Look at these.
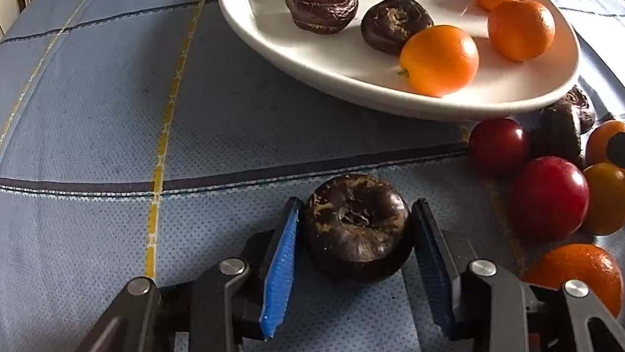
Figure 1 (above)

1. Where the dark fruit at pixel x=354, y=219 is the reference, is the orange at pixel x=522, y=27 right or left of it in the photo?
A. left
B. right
B
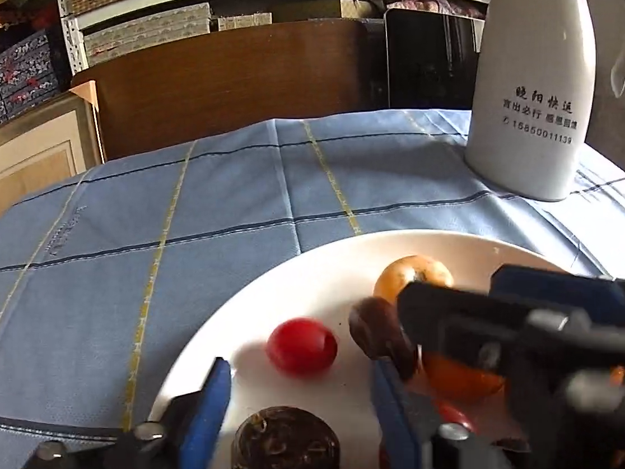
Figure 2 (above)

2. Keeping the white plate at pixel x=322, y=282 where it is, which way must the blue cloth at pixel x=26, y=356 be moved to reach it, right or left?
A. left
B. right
B
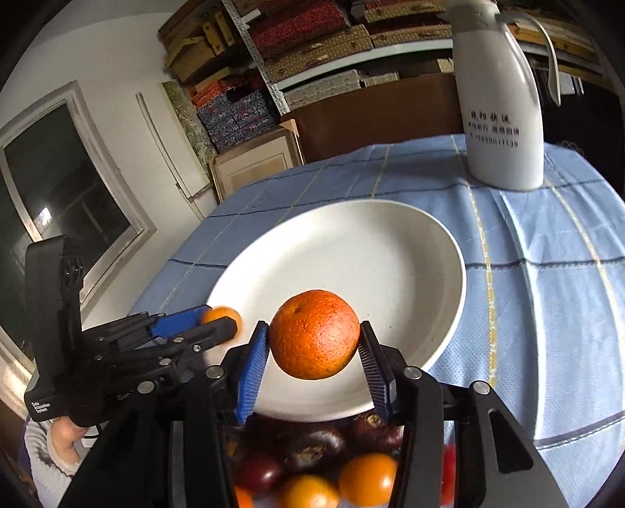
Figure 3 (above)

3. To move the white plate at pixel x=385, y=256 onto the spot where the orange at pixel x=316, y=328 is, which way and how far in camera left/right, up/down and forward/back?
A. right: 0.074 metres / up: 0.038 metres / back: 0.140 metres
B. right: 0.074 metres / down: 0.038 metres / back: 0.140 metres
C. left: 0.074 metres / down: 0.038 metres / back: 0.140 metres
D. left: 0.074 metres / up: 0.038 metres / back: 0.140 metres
C
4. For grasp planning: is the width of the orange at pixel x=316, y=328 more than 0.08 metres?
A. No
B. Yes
A
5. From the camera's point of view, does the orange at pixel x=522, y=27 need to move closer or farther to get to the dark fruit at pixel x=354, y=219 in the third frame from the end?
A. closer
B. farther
A
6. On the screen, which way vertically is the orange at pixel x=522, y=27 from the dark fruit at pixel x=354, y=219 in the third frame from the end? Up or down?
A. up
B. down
A
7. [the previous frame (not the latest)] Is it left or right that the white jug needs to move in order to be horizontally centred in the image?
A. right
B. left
B
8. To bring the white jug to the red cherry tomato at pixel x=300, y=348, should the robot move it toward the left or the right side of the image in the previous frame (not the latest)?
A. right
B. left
B
